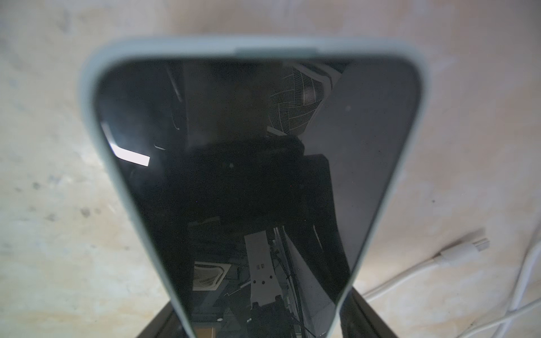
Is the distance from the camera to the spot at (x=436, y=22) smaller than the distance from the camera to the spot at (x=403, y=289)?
yes
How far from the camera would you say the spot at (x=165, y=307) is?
Around 0.076 metres.
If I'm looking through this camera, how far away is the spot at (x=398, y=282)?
Roughly 0.119 metres from the viewpoint.
